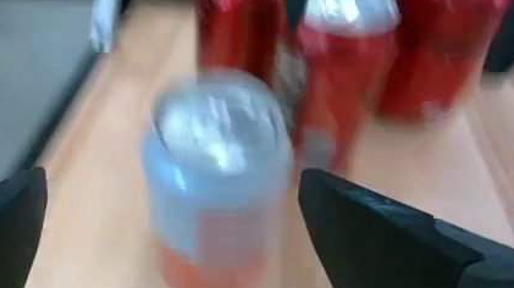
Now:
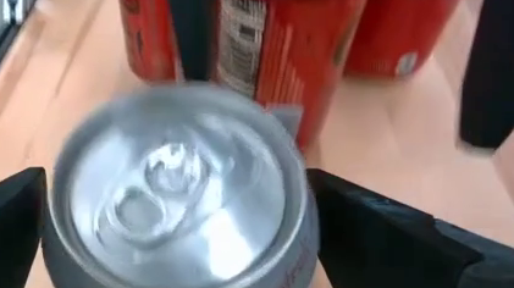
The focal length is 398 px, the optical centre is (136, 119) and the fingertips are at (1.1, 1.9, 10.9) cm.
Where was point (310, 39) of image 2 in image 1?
[343, 91]
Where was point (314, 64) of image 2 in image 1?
[346, 109]
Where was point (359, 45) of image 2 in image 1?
[391, 95]
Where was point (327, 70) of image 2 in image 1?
[358, 114]
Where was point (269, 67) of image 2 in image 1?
[310, 109]
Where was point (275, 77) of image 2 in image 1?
[315, 117]
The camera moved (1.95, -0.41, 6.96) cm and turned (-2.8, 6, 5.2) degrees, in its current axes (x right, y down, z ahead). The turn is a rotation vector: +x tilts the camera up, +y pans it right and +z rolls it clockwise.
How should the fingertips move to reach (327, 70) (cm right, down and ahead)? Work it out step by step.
In image 1: (358, 114)
Lens distortion: small
Corrected for the turn = (358, 114) rotated by (2.8, -6, -5.2) degrees = (305, 78)
Disparity in x = 305 - 327 = -22 px
Pixels from centre = 305 - 136 = 169 px
Depth = (focal length · move right - pixels from centre · move ahead) / disparity = (398 · 1.95 - 169 · 6.96) / (-22) = (776.1 - 1176.24) / (-22) = -400.14 / (-22) = 18.2 cm
Right of the camera = (x - centre x) · depth / focal length = (327 - 136) · 18.2 / 398 = 8.7 cm
Down from the camera = (y - centre y) · depth / focal length = (70 - 119) · 18.2 / 398 = -2.2 cm
Offset = (right, down, depth) - fingertips = (8.7, -2.2, 18.2) - (1.1, 1.9, 10.9) = (7.6, -4.1, 7.3) cm
Between the fingers? no
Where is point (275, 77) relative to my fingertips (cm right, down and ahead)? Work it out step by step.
In image 1: (315, 117)
Lens distortion: small
Corrected for the turn = (315, 117) rotated by (2.8, -6, -5.2) degrees = (266, 84)
Disparity in x = 266 - 275 = -9 px, too small to triangulate
Depth ≈ 18.2 cm
Right of the camera = (x - centre x) · depth / focal length = (275 - 136) · 18.2 / 398 = 6.4 cm
Down from the camera = (y - centre y) · depth / focal length = (77 - 119) · 18.2 / 398 = -1.9 cm
Offset = (right, down, depth) - fingertips = (6.4, -1.9, 18.2) - (1.1, 1.9, 10.9) = (5.3, -3.8, 7.3) cm
Between the fingers? no
